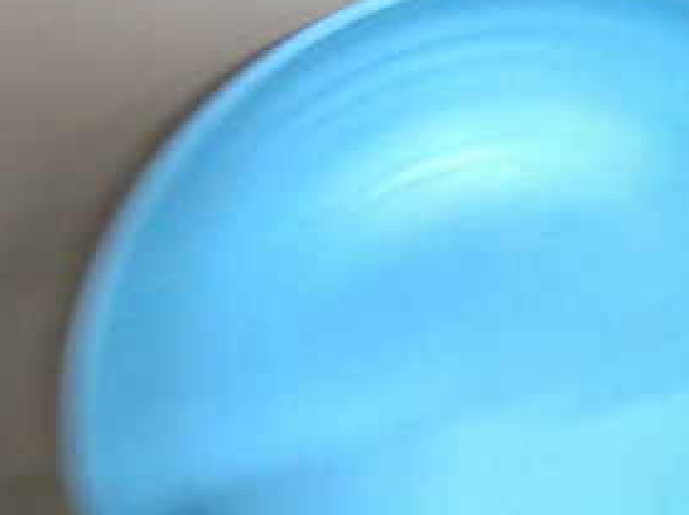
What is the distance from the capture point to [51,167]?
21.4cm

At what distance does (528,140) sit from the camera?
22.3 centimetres

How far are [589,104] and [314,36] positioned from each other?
66 millimetres

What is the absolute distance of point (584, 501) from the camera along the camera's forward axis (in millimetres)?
246

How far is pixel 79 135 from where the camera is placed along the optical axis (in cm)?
21.3

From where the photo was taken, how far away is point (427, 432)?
23.8 cm

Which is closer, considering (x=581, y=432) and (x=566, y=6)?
(x=566, y=6)

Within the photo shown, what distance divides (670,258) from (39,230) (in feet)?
0.477

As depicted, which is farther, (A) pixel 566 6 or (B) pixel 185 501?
(B) pixel 185 501

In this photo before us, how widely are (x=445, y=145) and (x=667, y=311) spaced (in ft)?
0.222

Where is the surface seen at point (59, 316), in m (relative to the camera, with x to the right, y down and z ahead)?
(-0.066, 0.014, 0.222)

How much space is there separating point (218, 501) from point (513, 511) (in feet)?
0.243

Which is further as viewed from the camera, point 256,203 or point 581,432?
point 581,432

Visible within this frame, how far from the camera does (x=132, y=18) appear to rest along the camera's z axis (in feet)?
0.685

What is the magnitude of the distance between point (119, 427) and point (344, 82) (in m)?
0.090

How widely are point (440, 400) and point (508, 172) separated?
0.184 feet

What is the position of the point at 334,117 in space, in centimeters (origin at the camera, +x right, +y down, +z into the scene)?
(-0.3, -3.0, 21.3)

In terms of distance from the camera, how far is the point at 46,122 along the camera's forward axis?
212mm

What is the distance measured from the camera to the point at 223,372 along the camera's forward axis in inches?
8.88

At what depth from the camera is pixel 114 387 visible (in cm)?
21.0

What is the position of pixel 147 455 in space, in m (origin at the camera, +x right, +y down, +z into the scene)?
(-0.046, 0.046, 0.221)
